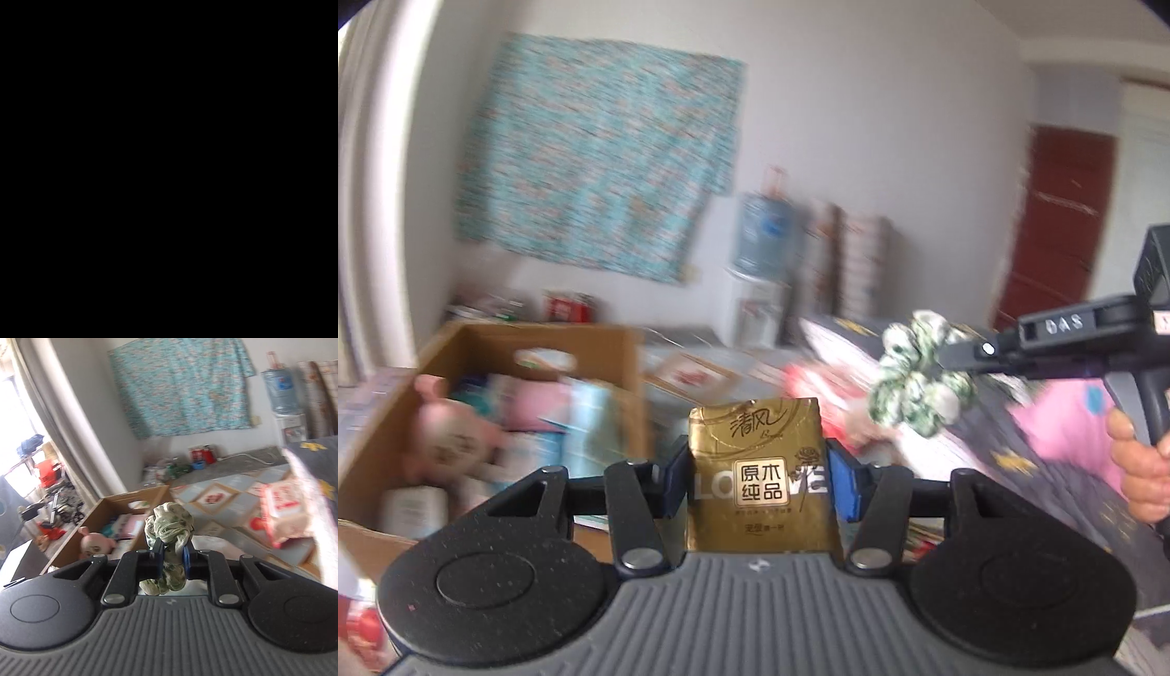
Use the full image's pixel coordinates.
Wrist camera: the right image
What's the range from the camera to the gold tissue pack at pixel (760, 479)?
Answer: 12 centimetres
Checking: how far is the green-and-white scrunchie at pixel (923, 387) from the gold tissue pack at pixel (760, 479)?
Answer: 14 centimetres
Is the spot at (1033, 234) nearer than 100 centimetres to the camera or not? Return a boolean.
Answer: False
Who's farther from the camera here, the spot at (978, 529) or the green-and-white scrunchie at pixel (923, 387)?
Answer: The green-and-white scrunchie at pixel (923, 387)
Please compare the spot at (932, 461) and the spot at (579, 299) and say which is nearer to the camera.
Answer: The spot at (932, 461)
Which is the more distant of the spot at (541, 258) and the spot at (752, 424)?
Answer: The spot at (541, 258)
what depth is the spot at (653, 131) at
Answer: 158 centimetres
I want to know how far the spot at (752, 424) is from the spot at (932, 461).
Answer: 44 centimetres
